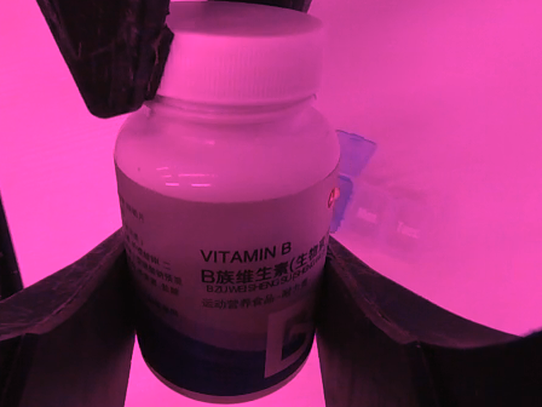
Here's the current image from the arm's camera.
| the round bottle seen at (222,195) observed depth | 8.2 centimeters |
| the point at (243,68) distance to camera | 7.6 centimeters |
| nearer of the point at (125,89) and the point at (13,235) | The point at (125,89) |
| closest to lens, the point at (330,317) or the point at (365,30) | The point at (330,317) |
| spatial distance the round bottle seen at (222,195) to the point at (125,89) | 2.6 centimeters |
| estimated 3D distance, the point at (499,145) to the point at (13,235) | 35.8 centimeters |
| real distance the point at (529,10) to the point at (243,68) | 34.6 centimeters |
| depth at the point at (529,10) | 34.3 centimeters |
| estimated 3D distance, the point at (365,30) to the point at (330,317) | 27.7 centimeters |
